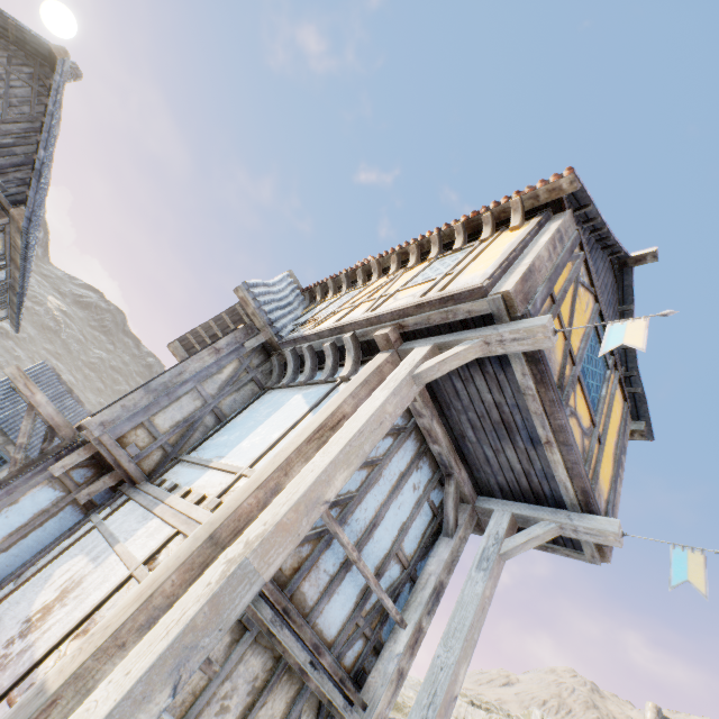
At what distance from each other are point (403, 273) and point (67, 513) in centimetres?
648

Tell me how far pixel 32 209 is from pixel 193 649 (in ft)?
32.8

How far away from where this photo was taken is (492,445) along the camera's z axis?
15.7ft

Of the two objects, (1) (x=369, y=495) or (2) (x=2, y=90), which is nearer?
(1) (x=369, y=495)

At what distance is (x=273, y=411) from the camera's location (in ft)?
17.3

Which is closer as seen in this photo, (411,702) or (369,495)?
(369,495)

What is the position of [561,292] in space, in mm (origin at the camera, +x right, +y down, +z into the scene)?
(2561, -849, 4566)

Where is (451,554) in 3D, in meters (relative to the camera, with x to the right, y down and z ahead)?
(1.24, 2.65, 4.88)

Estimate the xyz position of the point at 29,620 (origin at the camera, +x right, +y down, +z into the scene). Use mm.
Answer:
(-3047, 2414, 3322)

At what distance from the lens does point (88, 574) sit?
3570 mm

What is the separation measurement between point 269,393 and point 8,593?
3.80m

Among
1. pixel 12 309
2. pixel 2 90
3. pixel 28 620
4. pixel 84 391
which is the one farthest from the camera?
pixel 84 391

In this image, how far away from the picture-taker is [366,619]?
420 centimetres

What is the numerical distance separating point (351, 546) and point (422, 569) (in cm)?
159

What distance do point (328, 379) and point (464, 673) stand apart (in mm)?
3718

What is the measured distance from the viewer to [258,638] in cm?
333

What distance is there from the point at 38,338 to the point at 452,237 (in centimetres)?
8934

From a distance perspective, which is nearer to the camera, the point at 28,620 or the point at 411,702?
the point at 28,620

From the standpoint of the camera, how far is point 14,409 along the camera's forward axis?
53.2 feet

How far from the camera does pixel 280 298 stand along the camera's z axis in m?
7.87

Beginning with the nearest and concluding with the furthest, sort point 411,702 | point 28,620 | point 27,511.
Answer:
point 28,620
point 27,511
point 411,702

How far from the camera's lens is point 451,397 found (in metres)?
4.77

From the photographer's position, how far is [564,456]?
14.0 ft
